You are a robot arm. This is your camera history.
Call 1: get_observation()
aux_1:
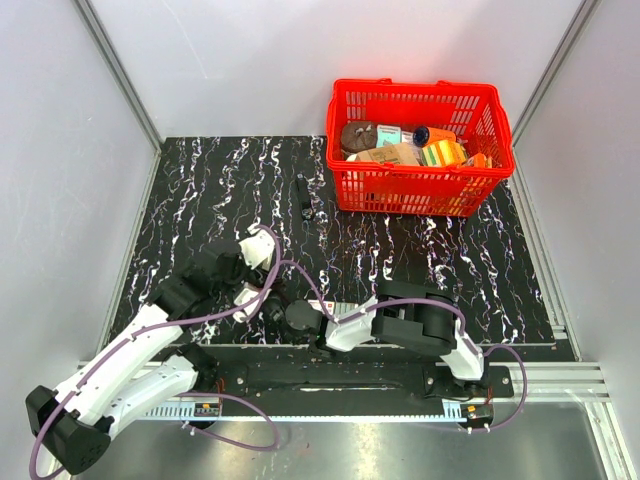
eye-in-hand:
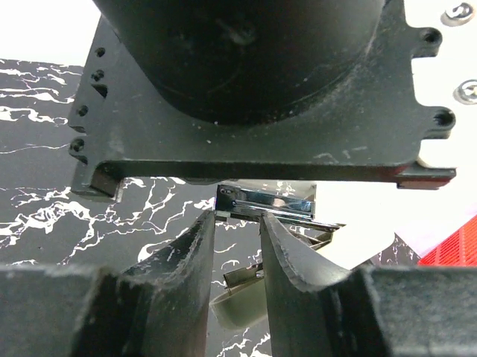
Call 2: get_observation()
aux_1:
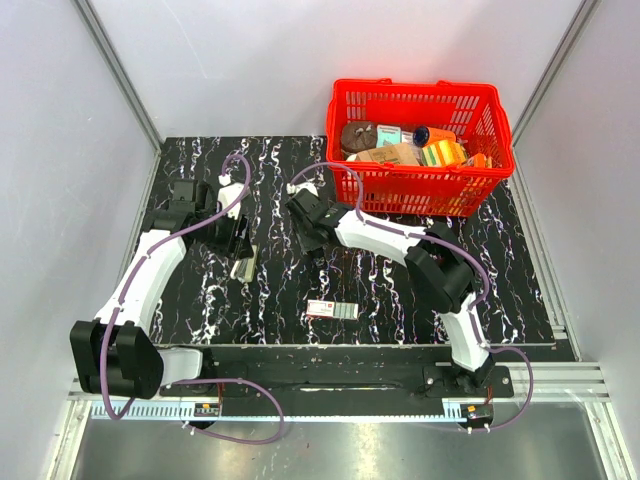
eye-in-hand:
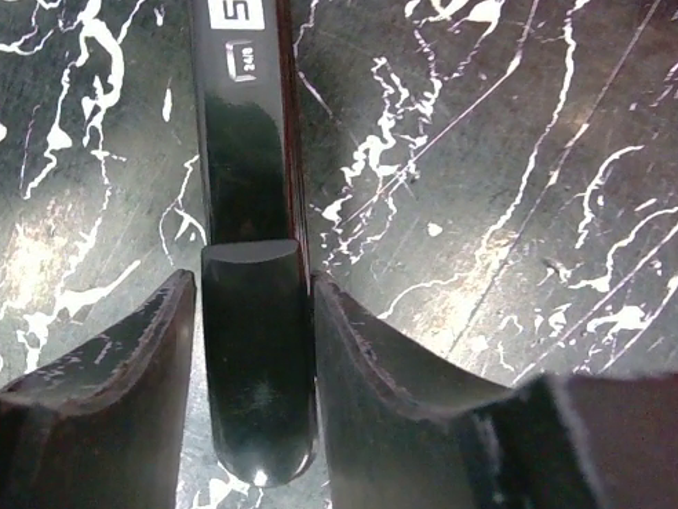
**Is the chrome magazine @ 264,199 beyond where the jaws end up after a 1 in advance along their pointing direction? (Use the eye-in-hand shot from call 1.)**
No

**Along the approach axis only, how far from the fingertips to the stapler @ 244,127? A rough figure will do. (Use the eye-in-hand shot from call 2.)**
1 in

